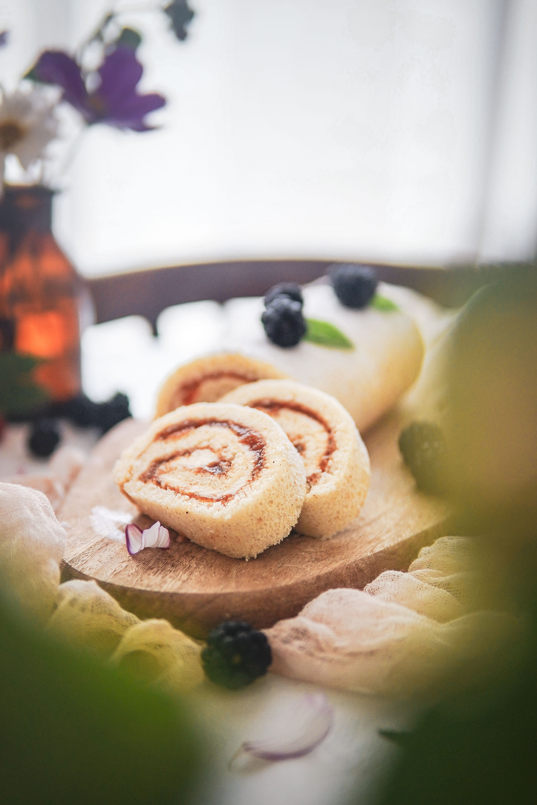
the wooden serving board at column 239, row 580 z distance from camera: 37.0 centimeters
